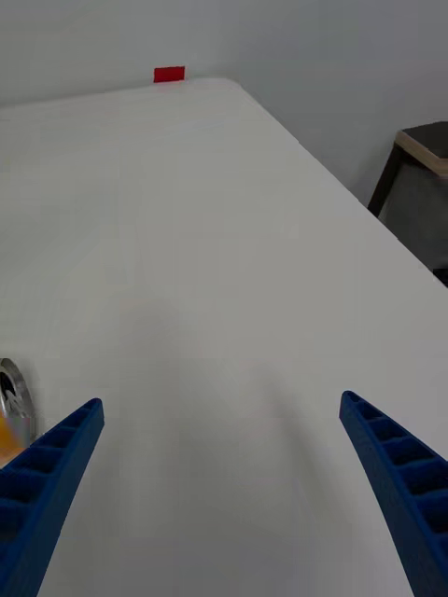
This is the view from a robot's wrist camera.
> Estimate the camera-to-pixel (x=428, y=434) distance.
approx. 22.7cm
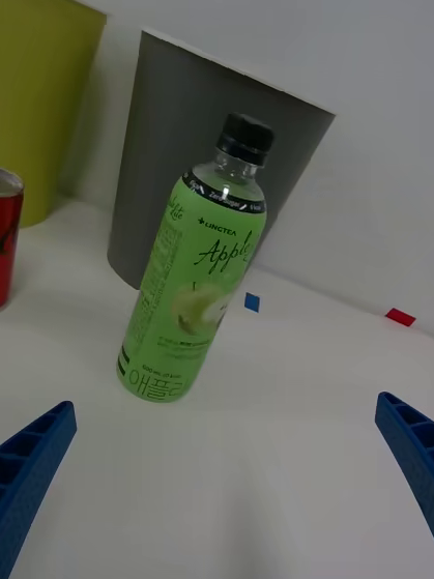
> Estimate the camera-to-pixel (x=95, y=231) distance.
approx. 50.2cm
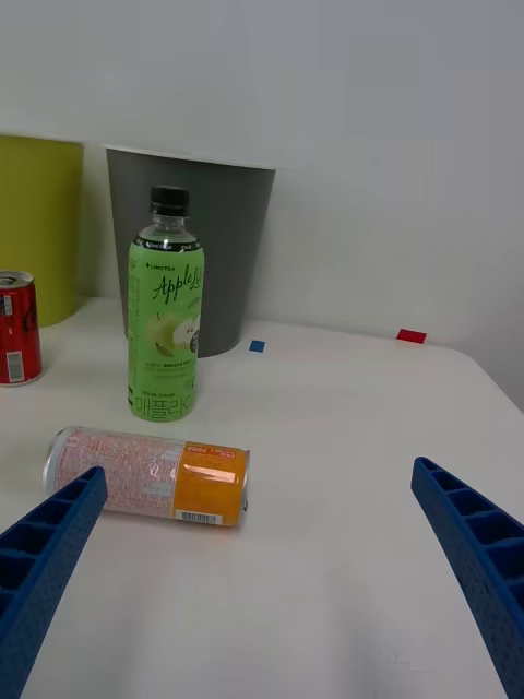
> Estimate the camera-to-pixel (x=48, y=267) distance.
approx. 52.8cm
